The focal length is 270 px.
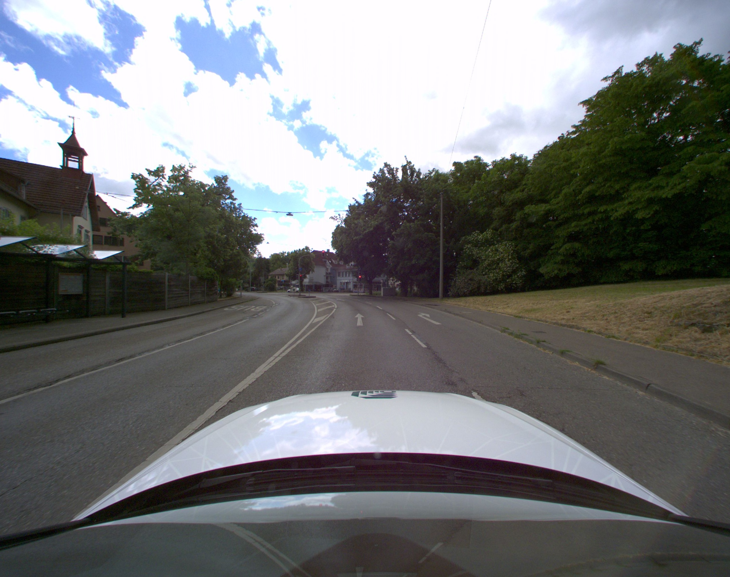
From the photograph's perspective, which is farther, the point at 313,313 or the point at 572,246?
the point at 572,246

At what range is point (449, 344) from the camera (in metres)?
7.11

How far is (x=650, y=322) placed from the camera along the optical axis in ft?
23.1

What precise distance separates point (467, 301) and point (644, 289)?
9141 mm

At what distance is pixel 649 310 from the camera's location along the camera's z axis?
24.8 ft

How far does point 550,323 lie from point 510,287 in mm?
18039

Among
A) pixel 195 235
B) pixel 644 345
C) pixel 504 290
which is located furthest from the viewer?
pixel 504 290

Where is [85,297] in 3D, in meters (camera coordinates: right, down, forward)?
(-11.88, 0.43, 11.40)

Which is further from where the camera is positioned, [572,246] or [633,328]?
[572,246]

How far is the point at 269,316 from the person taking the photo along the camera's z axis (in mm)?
14584

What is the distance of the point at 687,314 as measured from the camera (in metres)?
6.40

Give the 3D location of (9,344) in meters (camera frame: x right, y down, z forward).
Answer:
(-8.37, 1.33, 6.35)

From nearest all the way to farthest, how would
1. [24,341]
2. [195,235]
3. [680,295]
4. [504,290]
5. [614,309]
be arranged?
1. [24,341]
2. [680,295]
3. [614,309]
4. [195,235]
5. [504,290]

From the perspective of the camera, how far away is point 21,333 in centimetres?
776

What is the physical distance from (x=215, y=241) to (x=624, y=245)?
3264 cm

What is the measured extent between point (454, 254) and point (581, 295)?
1446 centimetres

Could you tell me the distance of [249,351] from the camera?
21.5 feet

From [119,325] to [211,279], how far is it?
1330 cm

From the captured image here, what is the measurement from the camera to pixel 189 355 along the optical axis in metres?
6.36

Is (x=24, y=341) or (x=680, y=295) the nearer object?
(x=24, y=341)

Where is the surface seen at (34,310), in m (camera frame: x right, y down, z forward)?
(-11.66, 0.80, 9.50)

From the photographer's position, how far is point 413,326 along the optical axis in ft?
33.9

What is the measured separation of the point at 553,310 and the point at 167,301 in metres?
19.6
